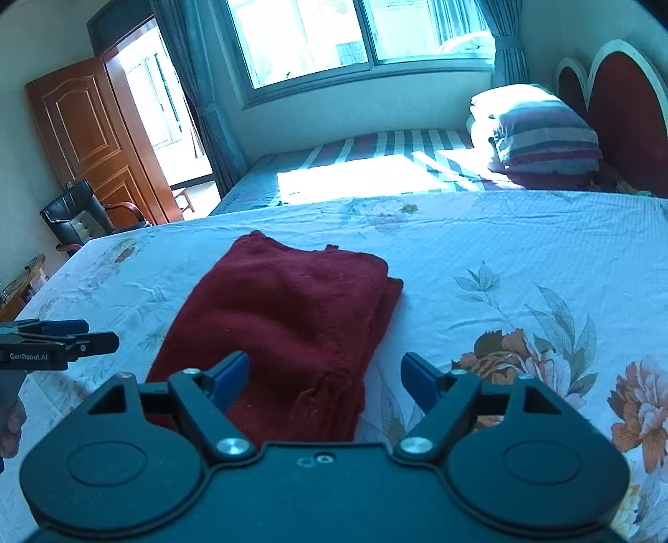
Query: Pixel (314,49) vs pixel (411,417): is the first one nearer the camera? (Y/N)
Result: N
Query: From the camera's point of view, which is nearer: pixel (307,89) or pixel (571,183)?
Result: pixel (571,183)
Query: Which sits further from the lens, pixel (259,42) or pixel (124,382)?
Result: pixel (259,42)
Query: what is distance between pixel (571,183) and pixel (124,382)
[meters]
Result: roughly 1.36m
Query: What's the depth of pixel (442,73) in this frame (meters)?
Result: roughly 1.37m
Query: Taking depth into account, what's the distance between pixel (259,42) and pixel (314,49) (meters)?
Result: roughly 0.37m
